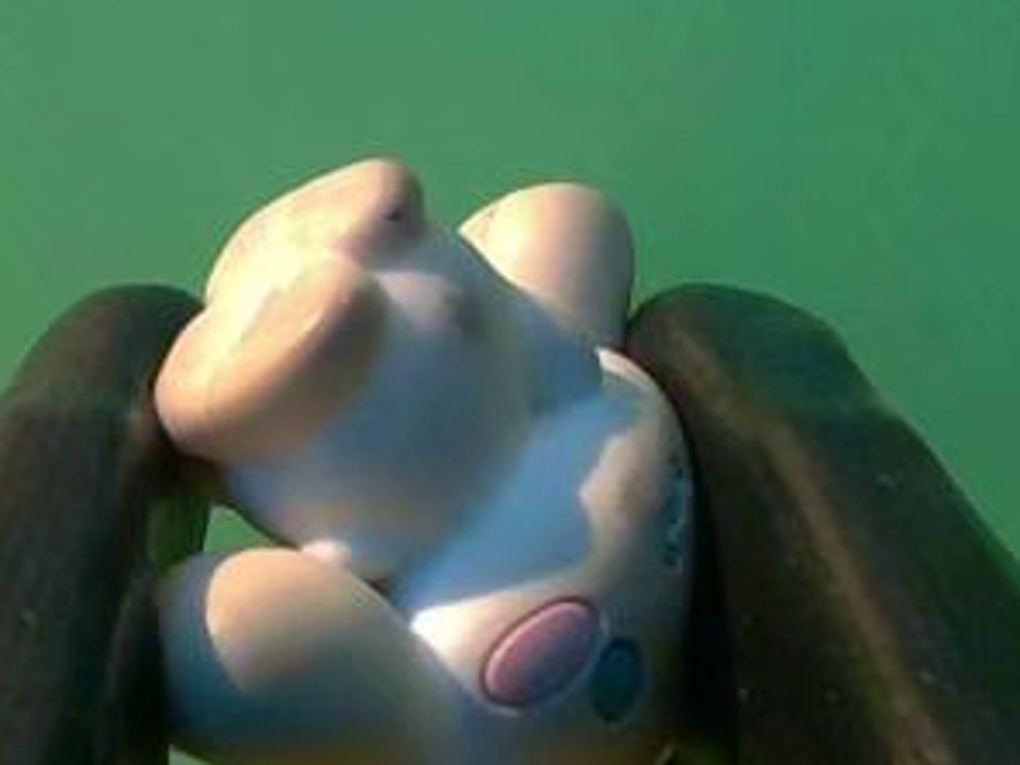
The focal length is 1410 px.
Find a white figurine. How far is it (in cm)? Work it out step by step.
Pixel: (432, 518)
Endpoints: (246, 516), (694, 516)
Apparent size = 694 - 246 = 448 px
Physical size ≈ 2.5 cm
Distance = focal length × physical size / apparent size = 1410 × 2.5 / 448 = 7.9 cm
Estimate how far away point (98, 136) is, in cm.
12.7
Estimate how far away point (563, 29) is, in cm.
10.9
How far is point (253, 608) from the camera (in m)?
0.07
